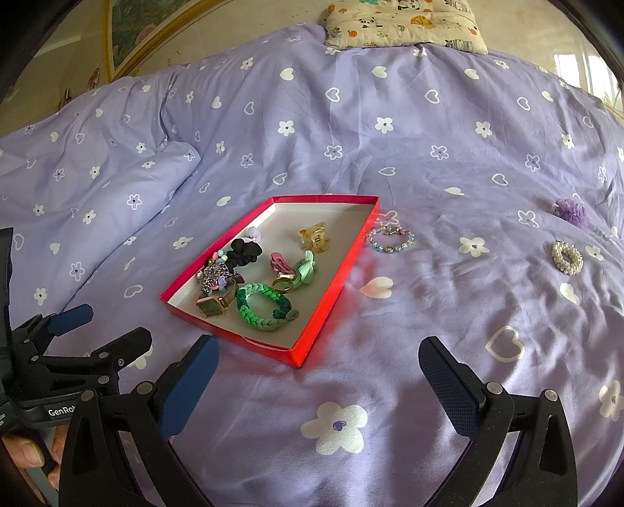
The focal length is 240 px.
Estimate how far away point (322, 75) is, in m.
0.438
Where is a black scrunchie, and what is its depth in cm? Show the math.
Pixel: (243, 252)
Edges: (227, 258), (258, 244)
Size in pixels = √((258 - 227)² + (258 - 244)²) = 34 px
Actual size ≈ 4.6 cm
Depth = focal length × actual size / size in pixels = 240 × 4.6 / 34 = 32.5 cm
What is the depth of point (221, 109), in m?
0.555
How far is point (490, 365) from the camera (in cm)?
13.6
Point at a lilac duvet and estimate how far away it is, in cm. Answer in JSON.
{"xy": [117, 189], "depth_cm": 45.6}
